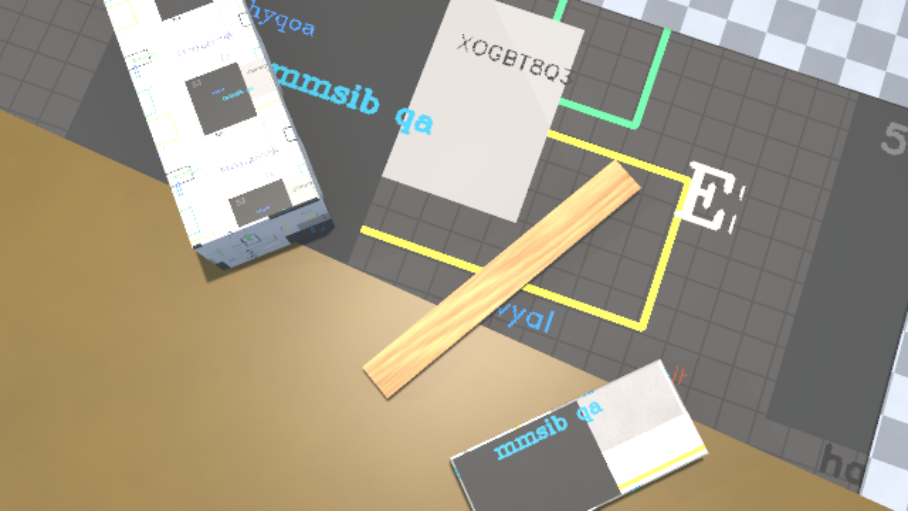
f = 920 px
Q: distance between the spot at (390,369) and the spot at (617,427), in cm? 9.8
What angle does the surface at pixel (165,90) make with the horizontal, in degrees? 0
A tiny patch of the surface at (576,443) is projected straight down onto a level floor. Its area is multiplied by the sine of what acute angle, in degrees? 90
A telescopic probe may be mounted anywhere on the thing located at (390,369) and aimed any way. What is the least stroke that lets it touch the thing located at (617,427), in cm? 3.6
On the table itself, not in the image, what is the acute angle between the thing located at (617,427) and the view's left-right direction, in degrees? 25
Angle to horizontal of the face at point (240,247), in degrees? 90
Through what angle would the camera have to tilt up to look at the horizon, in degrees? 79
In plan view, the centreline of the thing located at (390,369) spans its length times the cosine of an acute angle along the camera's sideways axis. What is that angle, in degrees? 40
